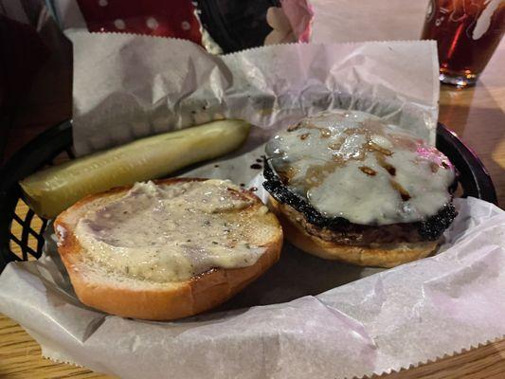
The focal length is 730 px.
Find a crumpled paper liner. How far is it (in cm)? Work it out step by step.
Position in the image: (243, 86)
Endpoints: (75, 89), (436, 81)
Apparent size = √((436 - 75)² + (89 - 81)²) = 361 px
Actual size ≈ 21.1 cm
Depth = focal length · actual size / apparent size = 730 · 21.1 / 361 = 42.7 cm
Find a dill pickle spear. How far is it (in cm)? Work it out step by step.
Position in the image: (130, 165)
Endpoints: (26, 197), (249, 127)
Apparent size = √((249 - 26)² + (197 - 127)²) = 234 px
Actual size ≈ 13.0 cm
Depth = focal length · actual size / apparent size = 730 · 13.0 / 234 = 40.6 cm
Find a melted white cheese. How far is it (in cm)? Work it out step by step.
Position in the image: (361, 168)
Endpoints: (268, 145), (446, 190)
Apparent size = √((446 - 268)² + (190 - 145)²) = 184 px
Actual size ≈ 9.2 cm
Depth = focal length · actual size / apparent size = 730 · 9.2 / 184 = 36.5 cm
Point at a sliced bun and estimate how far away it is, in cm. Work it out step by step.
Position in the image: (153, 292)
Endpoints: (68, 271), (277, 260)
Apparent size = √((277 - 68)² + (271 - 260)²) = 209 px
Actual size ≈ 9.1 cm
Depth = focal length · actual size / apparent size = 730 · 9.1 / 209 = 31.8 cm
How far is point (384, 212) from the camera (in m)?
0.344
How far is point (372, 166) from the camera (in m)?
0.361
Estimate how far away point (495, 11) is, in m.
0.467
